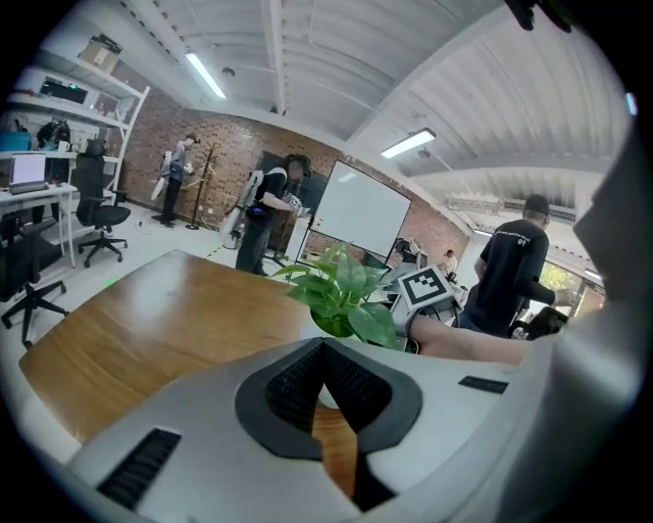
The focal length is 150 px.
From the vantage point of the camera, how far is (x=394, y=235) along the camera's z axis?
2.113 metres

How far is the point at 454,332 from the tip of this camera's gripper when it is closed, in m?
0.192

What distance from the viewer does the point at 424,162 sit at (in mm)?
2680

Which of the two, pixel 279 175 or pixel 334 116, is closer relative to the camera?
pixel 279 175

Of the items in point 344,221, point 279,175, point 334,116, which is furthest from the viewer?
point 334,116

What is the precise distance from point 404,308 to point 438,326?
0.056 m

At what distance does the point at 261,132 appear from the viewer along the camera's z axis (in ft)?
8.167

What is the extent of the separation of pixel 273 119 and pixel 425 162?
10.966 feet

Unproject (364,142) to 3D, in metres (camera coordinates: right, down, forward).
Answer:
(0.915, -2.593, 2.911)

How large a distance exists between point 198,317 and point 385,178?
4.004m

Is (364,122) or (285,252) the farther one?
(285,252)

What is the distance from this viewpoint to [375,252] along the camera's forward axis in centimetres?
214.1

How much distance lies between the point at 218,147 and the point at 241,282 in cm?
356.9

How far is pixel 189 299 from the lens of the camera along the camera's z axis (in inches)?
12.38

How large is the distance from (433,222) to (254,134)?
16.406 feet

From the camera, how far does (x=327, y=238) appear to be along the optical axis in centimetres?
343.0

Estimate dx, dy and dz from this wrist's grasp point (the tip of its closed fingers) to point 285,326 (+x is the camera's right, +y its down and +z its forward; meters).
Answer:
(-0.112, 0.131, 0.280)

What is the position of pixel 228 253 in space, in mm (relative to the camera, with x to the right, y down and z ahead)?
(-1528, -71, 2229)

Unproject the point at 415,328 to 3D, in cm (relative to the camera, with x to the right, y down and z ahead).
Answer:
(13.0, 9.9, 18.8)

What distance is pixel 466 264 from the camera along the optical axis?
3967 millimetres

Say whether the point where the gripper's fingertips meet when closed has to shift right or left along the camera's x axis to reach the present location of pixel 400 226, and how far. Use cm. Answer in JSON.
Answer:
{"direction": "right", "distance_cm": 111.0}

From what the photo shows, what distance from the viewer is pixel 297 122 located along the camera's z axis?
100.61 inches

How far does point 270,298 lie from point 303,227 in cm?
250.2

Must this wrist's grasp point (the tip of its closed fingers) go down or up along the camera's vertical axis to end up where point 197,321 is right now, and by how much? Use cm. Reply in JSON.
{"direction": "down", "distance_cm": 9.0}

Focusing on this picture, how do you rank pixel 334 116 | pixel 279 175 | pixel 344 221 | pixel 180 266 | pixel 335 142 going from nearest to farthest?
pixel 180 266 < pixel 279 175 < pixel 344 221 < pixel 334 116 < pixel 335 142

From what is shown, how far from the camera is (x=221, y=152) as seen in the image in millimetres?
2442

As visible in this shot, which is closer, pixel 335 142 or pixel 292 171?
pixel 292 171
